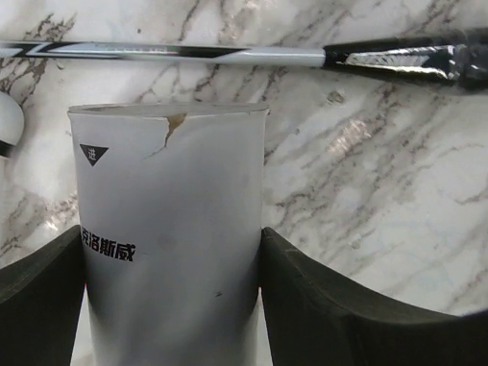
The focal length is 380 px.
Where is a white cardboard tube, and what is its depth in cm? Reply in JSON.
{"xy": [169, 175], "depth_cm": 10.1}
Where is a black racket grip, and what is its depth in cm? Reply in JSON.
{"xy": [454, 60], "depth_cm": 13.9}
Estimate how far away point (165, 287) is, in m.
0.11
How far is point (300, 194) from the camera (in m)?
0.17
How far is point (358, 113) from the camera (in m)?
0.17
